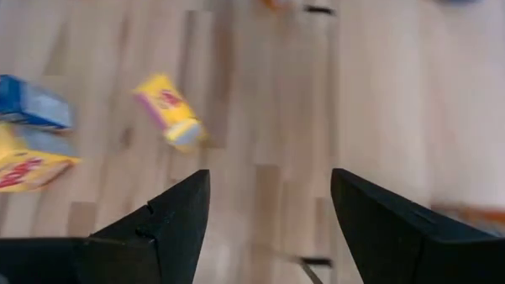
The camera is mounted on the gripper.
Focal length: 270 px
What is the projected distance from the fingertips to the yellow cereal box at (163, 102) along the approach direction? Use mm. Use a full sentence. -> Counting only the direction the gripper points, the yellow cereal box at (163, 102) is ahead of the jaw tips by 192mm.
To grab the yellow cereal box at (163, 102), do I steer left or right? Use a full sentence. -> The side of the gripper that the yellow cereal box at (163, 102) is on is the left.
